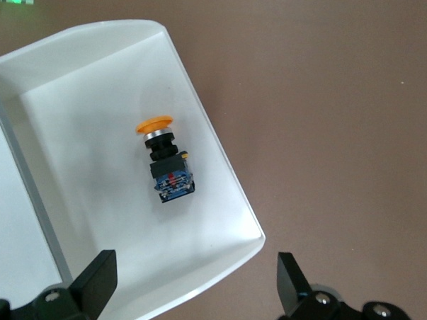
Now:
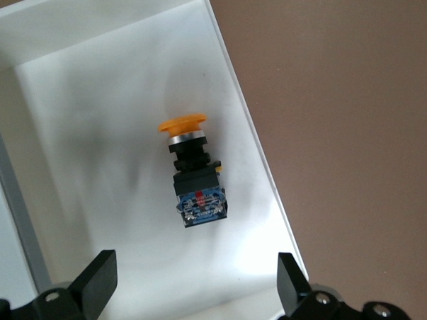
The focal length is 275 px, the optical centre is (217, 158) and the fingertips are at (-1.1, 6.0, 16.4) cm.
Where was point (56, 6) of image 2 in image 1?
[51, 47]
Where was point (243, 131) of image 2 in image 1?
[203, 128]
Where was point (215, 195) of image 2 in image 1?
[183, 175]
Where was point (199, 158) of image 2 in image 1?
[168, 148]
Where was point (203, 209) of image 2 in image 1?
[175, 187]
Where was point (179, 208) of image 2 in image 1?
[156, 188]
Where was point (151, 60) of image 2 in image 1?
[127, 80]
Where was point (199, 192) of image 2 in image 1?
[170, 174]
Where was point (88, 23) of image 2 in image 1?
[76, 57]
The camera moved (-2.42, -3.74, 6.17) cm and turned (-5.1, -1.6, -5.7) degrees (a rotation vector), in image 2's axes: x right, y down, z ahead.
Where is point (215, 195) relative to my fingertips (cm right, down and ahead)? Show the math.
Same point in image 1: (183, 175)
Lens distortion: small
With the camera's turn undone = (183, 175) rotated by (5.1, 1.6, 5.7) degrees = (190, 147)
Parallax in y = 147 - 195 = -48 px
Pixels from centre = 147 - 158 = -11 px
Depth = (focal length * move down - pixels from centre * move ahead) / parallax = (275 * (-3.74) - (-11) * 6.17) / (-48) = (-1028.5 - (-67.87)) / (-48) = -960.63 / (-48) = 20.0 cm
Right of the camera = (x - centre x) * depth / focal length = (215 - 217) * 20.0 / 275 = -0.1 cm
Down from the camera = (y - centre y) * depth / focal length = (195 - 158) * 20.0 / 275 = 2.7 cm
From the fingertips = (right, down, depth) - fingertips = (-0.1, 2.7, 20.0) - (-1.1, 6.0, 16.4) = (1.0, -3.3, 3.6) cm
Would closing now pinch that exact spot? no
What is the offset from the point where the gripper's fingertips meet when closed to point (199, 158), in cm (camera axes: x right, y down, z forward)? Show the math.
Same point in image 1: (168, 148)
Lens distortion: small
With the camera's turn undone = (168, 148) rotated by (5.1, 1.6, 5.7) degrees = (178, 119)
Parallax in y = 119 - 158 = -39 px
Pixels from centre = 119 - 158 = -39 px
Depth = (focal length * move down - pixels from centre * move ahead) / parallax = (275 * (-3.74) - (-39) * 6.17) / (-39) = (-1028.5 - (-240.63)) / (-39) = -787.87 / (-39) = 20.2 cm
Right of the camera = (x - centre x) * depth / focal length = (199 - 217) * 20.2 / 275 = -1.3 cm
Down from the camera = (y - centre y) * depth / focal length = (158 - 158) * 20.2 / 275 = 0.0 cm
From the fingertips = (right, down, depth) - fingertips = (-1.3, 0.0, 20.2) - (-1.1, 6.0, 16.4) = (-0.2, -6.0, 3.8) cm
Would closing now pinch that exact spot? no
